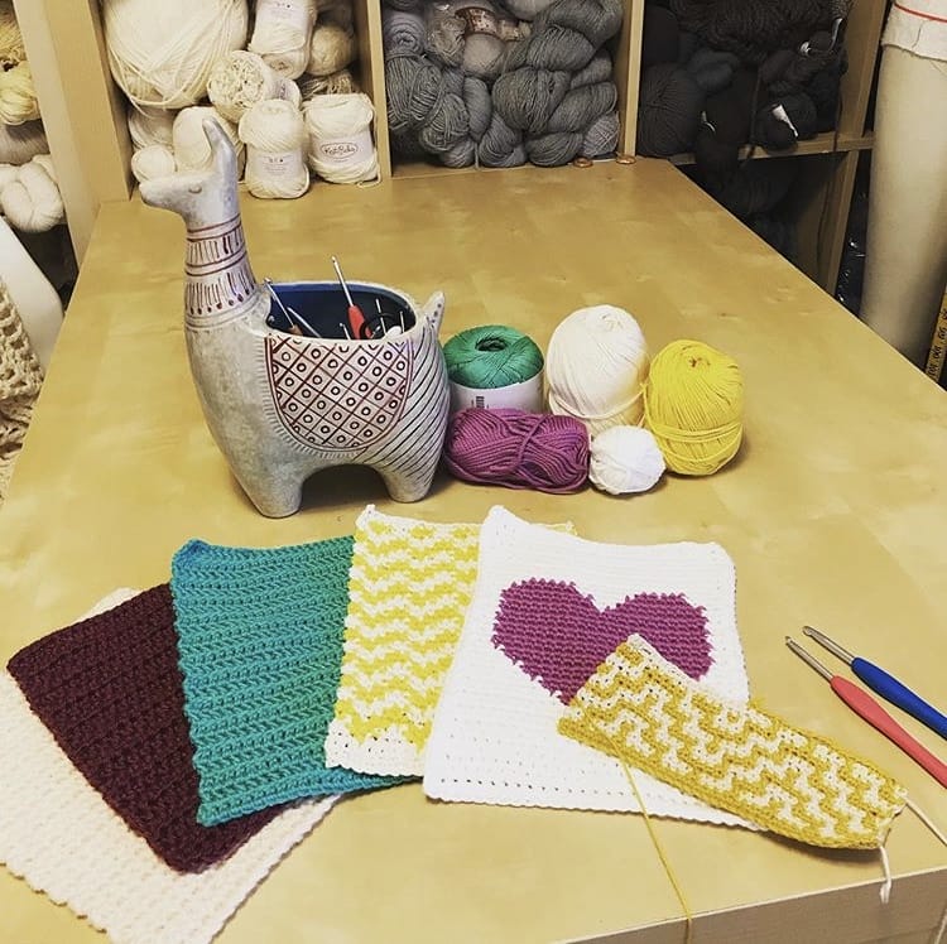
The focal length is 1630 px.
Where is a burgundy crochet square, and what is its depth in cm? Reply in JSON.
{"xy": [129, 725], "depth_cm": 94.5}
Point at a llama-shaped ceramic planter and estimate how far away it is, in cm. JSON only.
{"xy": [293, 371], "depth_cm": 106.6}
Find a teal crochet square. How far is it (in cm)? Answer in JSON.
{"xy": [262, 672], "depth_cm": 96.9}
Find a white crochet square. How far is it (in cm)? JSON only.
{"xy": [528, 714], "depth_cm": 94.5}
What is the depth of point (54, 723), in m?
0.946
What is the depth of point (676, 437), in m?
1.170
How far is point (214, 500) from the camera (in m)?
1.174
